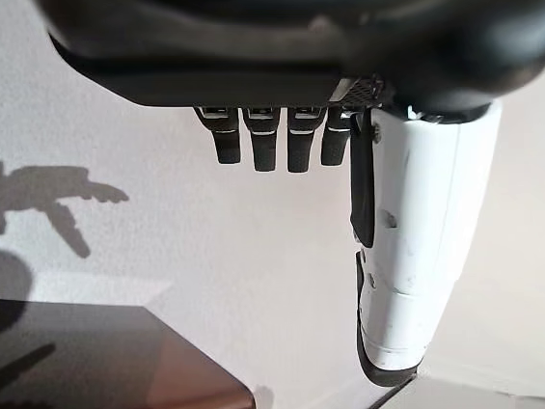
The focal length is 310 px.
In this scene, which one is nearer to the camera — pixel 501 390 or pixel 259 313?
pixel 259 313

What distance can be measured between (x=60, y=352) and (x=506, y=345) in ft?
5.256

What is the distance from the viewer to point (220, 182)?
0.842 m

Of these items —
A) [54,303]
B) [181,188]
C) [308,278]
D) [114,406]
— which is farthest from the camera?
[308,278]

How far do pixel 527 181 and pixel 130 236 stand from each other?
1.413 metres

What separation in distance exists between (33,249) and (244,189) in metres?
0.491

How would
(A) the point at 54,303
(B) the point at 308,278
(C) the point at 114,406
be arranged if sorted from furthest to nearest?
(B) the point at 308,278 > (A) the point at 54,303 > (C) the point at 114,406

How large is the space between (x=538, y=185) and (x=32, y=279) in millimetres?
1577

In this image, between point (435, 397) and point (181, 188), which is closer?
point (181, 188)

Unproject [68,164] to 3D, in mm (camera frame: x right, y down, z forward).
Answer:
(-381, -75, 595)

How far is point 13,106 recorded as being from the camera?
0.543 metres

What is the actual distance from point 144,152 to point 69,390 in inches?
19.51

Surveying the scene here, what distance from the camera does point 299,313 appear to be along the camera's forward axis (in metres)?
1.008

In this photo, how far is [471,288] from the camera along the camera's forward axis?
1366 mm

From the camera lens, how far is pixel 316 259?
110.0 cm

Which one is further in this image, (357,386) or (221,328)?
(357,386)

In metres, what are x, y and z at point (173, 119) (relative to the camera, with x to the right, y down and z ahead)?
(-0.241, -0.207, 0.759)

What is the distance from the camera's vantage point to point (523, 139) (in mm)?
1182

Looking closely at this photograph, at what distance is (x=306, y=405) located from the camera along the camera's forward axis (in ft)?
3.241

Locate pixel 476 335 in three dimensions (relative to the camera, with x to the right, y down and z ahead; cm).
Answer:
(90.6, 57.9, 137.1)

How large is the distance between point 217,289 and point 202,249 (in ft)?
0.366

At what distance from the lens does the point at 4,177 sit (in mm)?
528

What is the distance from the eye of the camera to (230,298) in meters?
0.826
